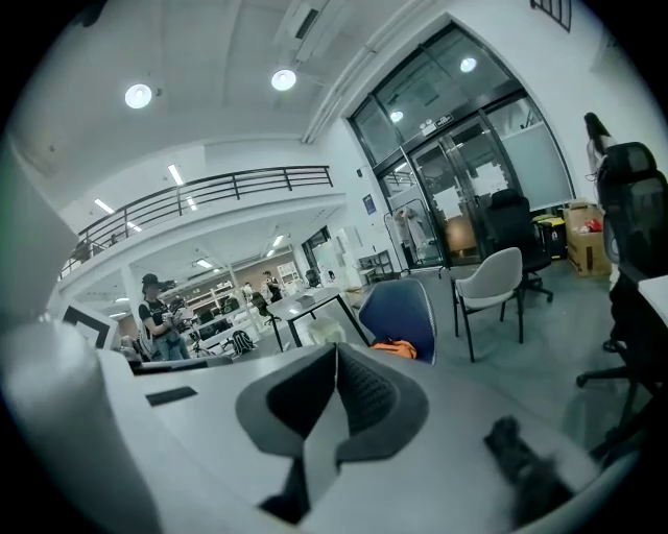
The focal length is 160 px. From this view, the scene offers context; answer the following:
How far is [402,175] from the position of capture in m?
3.119

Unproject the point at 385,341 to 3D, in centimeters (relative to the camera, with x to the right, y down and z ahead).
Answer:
(26.0, 41.2, 81.1)

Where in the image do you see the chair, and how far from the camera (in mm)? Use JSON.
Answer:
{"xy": [402, 314], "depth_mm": 738}

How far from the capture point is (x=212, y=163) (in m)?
2.798

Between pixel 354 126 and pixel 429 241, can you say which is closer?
pixel 429 241

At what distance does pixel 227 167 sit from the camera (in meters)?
2.965

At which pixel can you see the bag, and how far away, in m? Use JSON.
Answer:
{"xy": [397, 348], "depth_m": 0.687}

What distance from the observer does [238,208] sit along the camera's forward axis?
109.08 inches

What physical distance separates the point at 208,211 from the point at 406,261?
4.454 metres

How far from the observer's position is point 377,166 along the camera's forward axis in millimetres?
3398

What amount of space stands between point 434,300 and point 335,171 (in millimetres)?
4221

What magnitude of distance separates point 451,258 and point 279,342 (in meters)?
3.504

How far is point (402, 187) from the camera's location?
3230mm

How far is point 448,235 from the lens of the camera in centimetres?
275.5

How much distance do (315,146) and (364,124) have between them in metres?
1.778

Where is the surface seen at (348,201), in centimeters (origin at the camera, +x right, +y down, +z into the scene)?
(26.3, -185.0, 425.0)

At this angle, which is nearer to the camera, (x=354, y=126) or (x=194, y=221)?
(x=194, y=221)

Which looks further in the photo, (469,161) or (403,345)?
(469,161)

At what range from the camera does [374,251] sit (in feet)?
13.442
